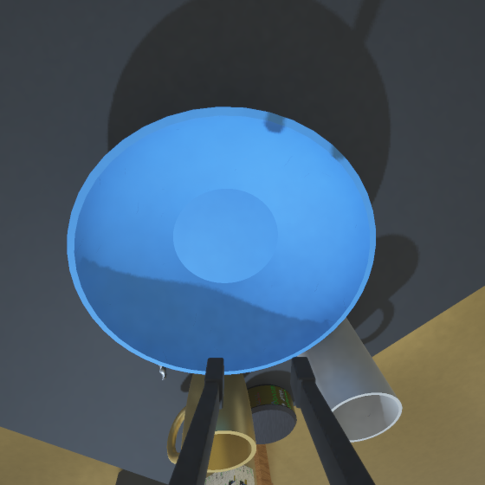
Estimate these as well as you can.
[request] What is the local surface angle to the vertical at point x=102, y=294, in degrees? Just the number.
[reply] 24
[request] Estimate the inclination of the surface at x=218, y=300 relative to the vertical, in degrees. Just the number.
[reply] 59
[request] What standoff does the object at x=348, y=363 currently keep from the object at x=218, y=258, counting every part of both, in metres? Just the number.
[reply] 0.028
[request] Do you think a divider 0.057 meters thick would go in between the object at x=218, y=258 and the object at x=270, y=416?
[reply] yes
